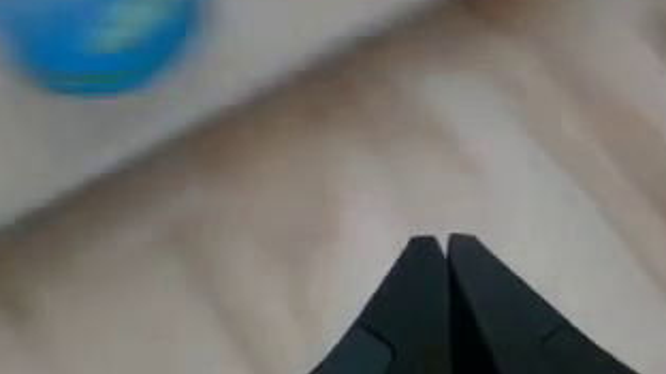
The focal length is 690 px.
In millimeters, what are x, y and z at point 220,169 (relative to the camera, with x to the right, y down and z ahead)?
(-41, -7, 256)

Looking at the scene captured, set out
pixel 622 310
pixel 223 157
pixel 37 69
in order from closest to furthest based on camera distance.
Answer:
pixel 37 69 → pixel 622 310 → pixel 223 157

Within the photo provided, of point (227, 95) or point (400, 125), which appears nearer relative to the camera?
point (227, 95)

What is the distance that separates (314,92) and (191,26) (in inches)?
2.49

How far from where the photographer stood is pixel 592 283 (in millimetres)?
237

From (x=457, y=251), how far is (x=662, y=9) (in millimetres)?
230

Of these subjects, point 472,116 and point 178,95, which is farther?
point 472,116

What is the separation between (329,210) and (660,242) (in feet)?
0.389

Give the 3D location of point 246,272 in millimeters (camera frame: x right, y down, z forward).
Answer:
(-29, 29, 242)

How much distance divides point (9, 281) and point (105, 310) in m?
0.035

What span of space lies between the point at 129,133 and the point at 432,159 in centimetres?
10.8

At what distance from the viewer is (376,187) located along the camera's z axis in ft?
0.830

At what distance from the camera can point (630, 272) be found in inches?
9.40

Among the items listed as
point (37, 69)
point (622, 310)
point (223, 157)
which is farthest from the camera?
point (223, 157)

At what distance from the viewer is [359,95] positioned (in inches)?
10.53

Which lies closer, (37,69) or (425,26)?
(37,69)

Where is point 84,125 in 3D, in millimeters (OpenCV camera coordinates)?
(-75, -19, 213)

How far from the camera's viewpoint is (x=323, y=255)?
24.3 cm

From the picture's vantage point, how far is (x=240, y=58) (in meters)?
0.223

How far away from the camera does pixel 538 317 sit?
0.250ft

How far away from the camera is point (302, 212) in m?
0.249

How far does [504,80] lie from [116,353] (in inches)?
6.78

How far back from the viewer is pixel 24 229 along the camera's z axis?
0.248 m
